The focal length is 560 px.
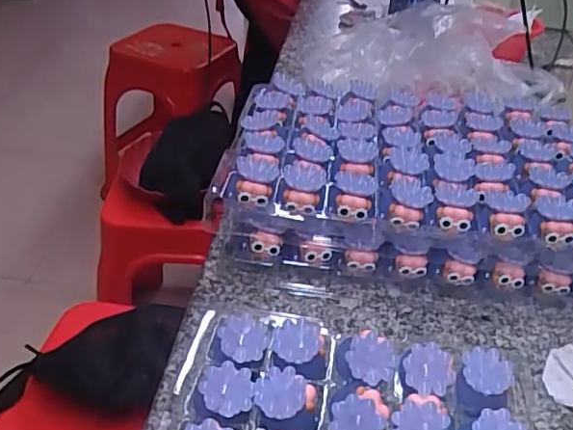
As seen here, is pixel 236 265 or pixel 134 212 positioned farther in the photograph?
pixel 134 212

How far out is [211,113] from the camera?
51.14 inches

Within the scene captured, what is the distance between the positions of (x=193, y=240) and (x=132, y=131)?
123.6 centimetres

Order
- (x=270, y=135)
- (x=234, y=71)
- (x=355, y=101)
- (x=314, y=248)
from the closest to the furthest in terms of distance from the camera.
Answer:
(x=314, y=248) < (x=270, y=135) < (x=355, y=101) < (x=234, y=71)

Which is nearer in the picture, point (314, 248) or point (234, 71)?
point (314, 248)

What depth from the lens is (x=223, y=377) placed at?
1.282 feet

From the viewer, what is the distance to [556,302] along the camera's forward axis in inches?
21.18

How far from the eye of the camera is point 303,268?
53.9 centimetres

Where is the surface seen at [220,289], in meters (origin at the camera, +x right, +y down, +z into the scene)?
(-0.062, 0.070, 0.528)

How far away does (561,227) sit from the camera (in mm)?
500

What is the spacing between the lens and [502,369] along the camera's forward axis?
411mm

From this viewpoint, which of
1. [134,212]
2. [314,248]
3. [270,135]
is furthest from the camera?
[134,212]

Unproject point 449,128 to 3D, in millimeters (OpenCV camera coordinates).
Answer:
(190, -101, 640)

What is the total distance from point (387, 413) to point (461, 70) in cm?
65.6

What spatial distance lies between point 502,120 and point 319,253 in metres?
0.318

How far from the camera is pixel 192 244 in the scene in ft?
3.498

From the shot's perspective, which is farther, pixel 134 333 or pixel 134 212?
pixel 134 212

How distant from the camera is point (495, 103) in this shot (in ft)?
2.259

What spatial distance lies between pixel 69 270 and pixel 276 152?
146.9 cm

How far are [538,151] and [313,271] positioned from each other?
28.8cm

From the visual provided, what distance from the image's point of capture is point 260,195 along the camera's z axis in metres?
0.511

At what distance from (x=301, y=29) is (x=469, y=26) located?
542 millimetres

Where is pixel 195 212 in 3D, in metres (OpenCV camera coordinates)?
(-0.170, -0.004, 1.057)
